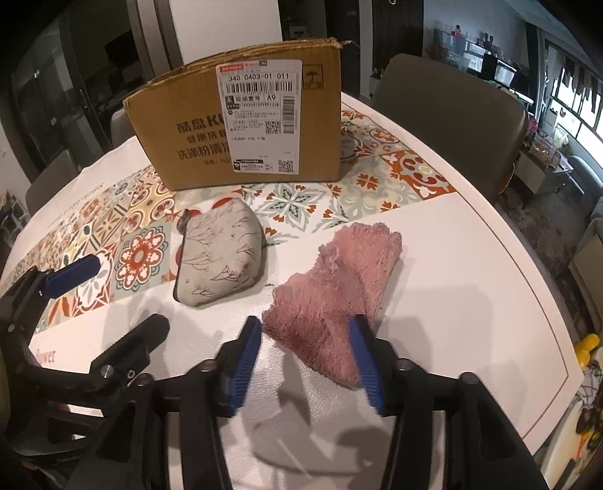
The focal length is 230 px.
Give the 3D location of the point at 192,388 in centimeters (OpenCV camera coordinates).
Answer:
(-3.7, 4.2, 6.1)

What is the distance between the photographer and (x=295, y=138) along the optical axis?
20.3 centimetres

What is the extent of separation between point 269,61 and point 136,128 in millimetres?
170

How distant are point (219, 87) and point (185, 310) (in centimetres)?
20.0

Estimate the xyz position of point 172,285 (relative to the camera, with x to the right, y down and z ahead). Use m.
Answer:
(-0.124, 0.024, 0.193)

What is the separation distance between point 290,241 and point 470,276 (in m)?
0.17

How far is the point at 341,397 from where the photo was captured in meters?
0.14

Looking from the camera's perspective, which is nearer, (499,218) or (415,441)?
(415,441)

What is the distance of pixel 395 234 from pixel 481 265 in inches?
4.23

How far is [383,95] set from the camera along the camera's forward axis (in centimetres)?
41.6

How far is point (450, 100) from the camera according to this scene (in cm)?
28.0

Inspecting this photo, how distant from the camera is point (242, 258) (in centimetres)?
16.7

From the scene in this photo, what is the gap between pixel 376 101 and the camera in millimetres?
440

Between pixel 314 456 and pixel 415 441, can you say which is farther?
pixel 314 456

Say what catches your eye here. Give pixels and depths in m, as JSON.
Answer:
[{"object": "pouch", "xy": [220, 255], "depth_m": 0.182}, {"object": "round white table", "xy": [471, 264], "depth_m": 0.179}]

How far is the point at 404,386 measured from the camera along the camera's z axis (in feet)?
0.20

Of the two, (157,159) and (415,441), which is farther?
(157,159)

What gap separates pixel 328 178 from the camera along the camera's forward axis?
0.24m
